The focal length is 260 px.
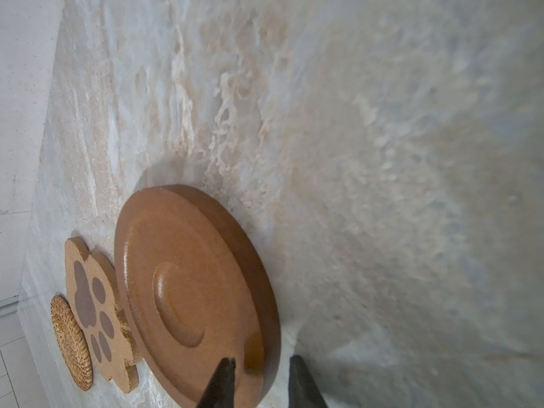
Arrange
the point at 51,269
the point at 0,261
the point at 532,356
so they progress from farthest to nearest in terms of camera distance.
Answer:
the point at 0,261, the point at 51,269, the point at 532,356

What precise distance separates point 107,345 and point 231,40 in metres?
0.222

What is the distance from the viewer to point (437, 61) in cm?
6.1

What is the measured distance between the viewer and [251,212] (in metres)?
0.095

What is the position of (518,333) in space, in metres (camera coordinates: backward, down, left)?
(-0.057, 0.026, -0.053)

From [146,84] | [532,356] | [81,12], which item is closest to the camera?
[532,356]

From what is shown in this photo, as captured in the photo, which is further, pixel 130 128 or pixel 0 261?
pixel 0 261

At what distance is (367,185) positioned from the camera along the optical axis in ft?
0.234

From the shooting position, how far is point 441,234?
0.063 meters

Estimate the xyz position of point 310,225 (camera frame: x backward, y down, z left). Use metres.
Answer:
(-0.082, 0.007, -0.012)

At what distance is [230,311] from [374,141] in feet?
0.237

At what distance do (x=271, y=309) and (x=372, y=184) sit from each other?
0.053 m

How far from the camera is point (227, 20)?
0.296 ft

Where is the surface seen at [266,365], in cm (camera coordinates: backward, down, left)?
(-9.0, 5.6, 0.2)

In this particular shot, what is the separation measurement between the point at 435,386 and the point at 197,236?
85 millimetres

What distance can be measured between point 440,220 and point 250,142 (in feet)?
0.197

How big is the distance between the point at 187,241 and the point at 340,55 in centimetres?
7.9

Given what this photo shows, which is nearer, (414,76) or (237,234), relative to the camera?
(414,76)

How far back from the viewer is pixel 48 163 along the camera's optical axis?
0.220 m

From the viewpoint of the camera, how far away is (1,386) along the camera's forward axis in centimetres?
48.9

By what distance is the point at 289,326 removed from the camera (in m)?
0.092

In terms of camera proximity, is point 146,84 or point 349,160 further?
point 146,84

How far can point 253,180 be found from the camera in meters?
0.093
